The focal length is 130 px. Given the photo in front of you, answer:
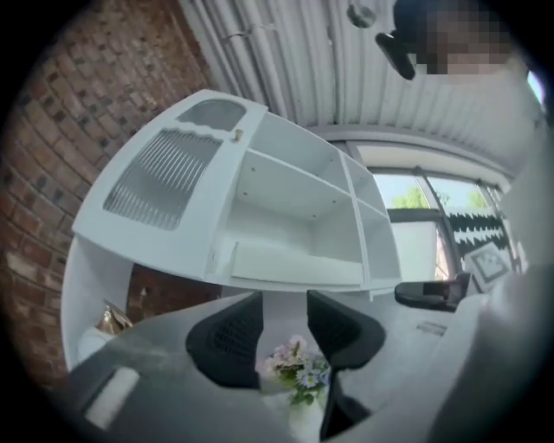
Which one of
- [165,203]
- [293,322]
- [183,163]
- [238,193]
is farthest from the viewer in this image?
[293,322]

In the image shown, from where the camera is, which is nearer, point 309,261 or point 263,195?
point 309,261

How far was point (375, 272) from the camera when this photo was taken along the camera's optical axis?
514 millimetres

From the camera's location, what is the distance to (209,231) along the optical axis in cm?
18.9

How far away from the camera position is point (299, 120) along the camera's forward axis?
1.26 m

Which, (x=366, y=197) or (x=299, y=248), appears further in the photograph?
(x=366, y=197)

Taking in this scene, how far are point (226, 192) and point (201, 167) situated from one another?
81mm

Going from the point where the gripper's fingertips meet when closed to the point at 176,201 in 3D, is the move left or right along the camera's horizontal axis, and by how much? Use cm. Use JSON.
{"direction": "left", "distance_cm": 18.3}

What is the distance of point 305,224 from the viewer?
60.7cm

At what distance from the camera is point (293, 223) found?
1.916ft

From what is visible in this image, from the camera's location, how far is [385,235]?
0.52 metres

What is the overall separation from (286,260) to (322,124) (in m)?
1.66

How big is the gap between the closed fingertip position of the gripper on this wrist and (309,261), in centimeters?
14.9

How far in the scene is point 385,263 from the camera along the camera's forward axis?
0.48 metres

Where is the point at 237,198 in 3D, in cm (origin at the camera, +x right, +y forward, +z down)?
(-16.6, 50.0, -9.6)

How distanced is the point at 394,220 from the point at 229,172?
1.43 metres

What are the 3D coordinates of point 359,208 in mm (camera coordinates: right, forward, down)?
(331, 488, -57)

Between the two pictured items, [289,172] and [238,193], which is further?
[238,193]

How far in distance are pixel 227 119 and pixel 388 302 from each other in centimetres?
90.2

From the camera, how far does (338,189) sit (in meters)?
0.41

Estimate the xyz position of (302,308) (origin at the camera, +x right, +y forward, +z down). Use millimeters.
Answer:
(133, 665, 493)

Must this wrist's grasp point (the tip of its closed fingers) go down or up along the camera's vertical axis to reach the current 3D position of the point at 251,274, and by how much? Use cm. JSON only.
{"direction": "down", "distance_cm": 3.0}

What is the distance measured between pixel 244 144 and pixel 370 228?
2.245 ft

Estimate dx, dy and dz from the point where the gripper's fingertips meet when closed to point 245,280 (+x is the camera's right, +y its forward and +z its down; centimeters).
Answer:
(-6.4, 9.0, 4.2)

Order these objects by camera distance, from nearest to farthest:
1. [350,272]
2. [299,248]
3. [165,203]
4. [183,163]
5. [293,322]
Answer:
[165,203] → [183,163] → [350,272] → [299,248] → [293,322]

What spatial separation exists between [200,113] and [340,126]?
1.47 metres

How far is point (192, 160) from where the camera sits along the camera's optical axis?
0.739 ft
